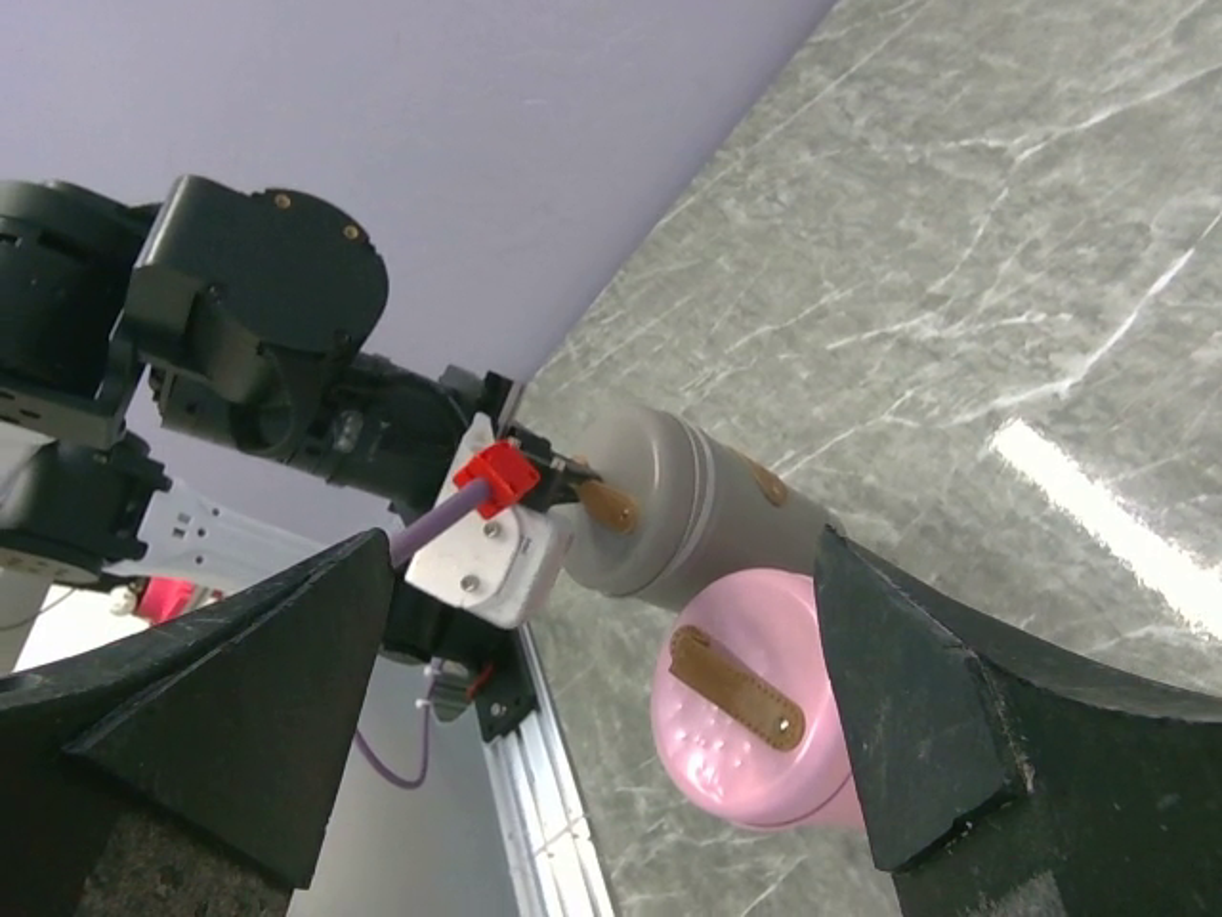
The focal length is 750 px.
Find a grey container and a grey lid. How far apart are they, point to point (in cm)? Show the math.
Grey container: at (718, 516), depth ≈ 39.3 cm
Grey lid: at (638, 447), depth ≈ 40.9 cm
Gap in the image plane ≈ 5.5 cm
Depth gap = 40.9 - 39.3 = 1.6 cm
Straight-line distance = √(gap in the image plane² + depth gap²) = √(5.5² + 1.6²) = 5.7 cm
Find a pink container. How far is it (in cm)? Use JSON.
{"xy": [757, 612], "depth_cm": 32.9}
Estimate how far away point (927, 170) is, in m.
0.565
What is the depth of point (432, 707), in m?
0.753
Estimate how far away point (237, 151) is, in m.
0.668
